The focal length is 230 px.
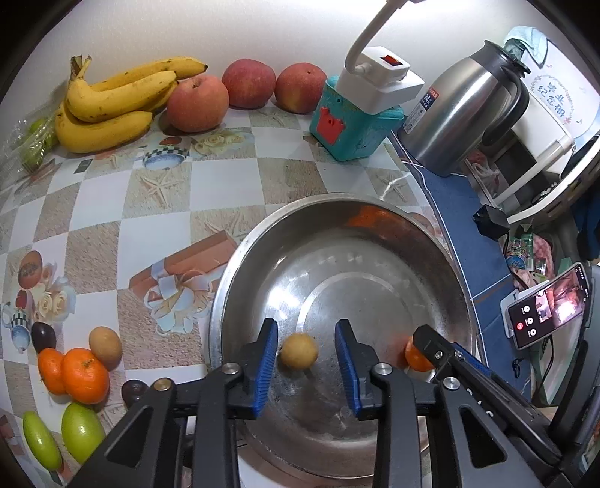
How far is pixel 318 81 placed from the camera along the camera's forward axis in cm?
23.3

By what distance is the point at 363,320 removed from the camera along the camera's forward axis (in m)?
0.187

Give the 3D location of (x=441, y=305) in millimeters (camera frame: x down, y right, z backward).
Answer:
(42, 142, -205)

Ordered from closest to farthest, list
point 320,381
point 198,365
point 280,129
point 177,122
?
point 198,365 → point 320,381 → point 177,122 → point 280,129

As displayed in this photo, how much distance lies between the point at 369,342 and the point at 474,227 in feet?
0.963

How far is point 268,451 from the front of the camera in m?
0.101

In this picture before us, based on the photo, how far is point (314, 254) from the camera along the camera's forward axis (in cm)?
19.3

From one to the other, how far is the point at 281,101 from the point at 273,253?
0.234m

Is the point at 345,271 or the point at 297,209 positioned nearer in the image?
the point at 297,209

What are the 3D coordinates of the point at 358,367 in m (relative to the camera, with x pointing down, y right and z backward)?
(0.039, 0.021, -0.080)

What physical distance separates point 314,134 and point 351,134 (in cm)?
6.0

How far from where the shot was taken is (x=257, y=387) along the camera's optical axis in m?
0.071

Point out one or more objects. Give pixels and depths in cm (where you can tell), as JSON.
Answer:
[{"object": "kettle", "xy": [461, 112], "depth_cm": 22.9}, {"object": "large steel bowl", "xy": [375, 222], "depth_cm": 20.3}, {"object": "orange", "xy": [414, 356]}, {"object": "small tan round fruit", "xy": [299, 352], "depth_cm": 14.2}, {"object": "teal box", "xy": [352, 124], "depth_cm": 20.3}]

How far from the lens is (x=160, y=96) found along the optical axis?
0.573ft

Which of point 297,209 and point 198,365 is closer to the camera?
point 198,365

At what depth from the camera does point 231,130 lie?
0.225 metres

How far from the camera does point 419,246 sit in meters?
0.208

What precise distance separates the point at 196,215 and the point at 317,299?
0.401ft
